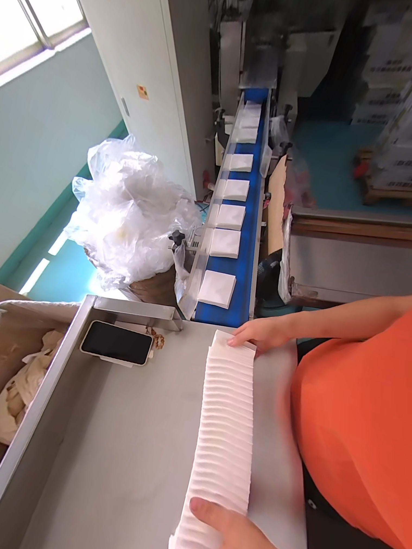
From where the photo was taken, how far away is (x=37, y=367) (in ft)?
2.55

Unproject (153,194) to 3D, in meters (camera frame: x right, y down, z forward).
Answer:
(-0.240, -0.370, 0.924)

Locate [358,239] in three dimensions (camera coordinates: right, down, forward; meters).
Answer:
(0.483, -0.110, 0.637)

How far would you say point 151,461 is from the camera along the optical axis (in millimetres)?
423

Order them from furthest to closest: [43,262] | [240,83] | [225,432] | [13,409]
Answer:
[43,262], [240,83], [13,409], [225,432]

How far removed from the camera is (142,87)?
1.35 metres

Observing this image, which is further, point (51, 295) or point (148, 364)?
point (51, 295)

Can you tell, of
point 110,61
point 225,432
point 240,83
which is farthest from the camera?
point 110,61

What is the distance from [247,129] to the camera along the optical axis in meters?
1.05

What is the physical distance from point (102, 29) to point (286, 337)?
1.89m

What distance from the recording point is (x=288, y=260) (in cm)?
54.2

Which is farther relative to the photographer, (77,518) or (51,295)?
(51,295)

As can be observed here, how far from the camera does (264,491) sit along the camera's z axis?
0.46 metres

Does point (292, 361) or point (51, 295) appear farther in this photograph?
point (51, 295)

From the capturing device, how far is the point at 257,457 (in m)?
0.51

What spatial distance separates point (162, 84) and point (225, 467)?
182.3cm

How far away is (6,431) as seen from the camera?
66.2 centimetres

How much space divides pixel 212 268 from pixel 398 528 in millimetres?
518

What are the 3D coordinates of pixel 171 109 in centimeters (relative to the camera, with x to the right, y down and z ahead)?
(-24.1, -114.8, 140.1)

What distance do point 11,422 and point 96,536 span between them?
0.55m

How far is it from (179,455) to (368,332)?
17.95 inches

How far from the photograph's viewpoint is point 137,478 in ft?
1.34

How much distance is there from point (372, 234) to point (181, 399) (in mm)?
708
